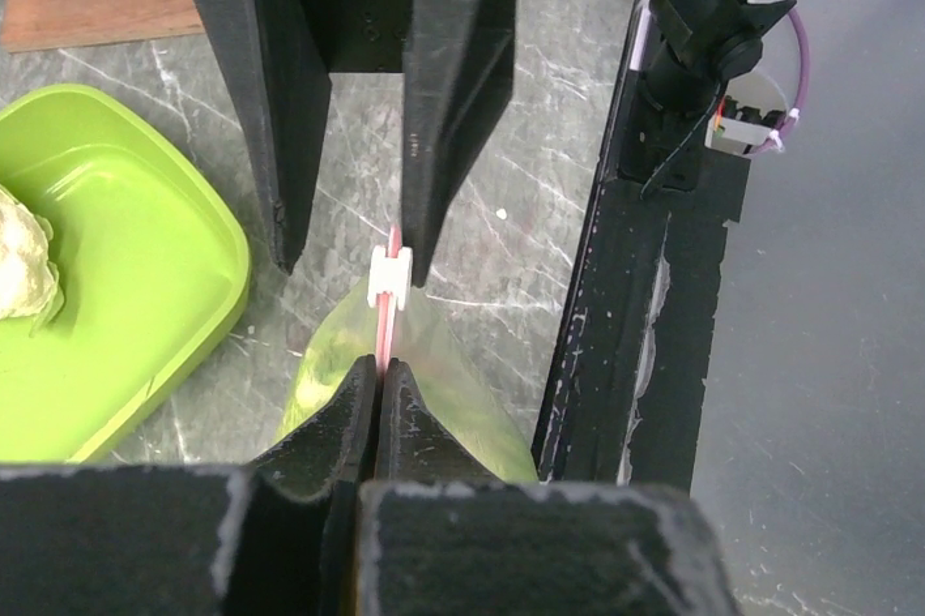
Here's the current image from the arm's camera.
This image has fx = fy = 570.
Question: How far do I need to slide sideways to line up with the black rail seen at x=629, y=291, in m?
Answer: right by 0.192 m

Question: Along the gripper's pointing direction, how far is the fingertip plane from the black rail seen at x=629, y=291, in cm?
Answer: roughly 23.7 cm

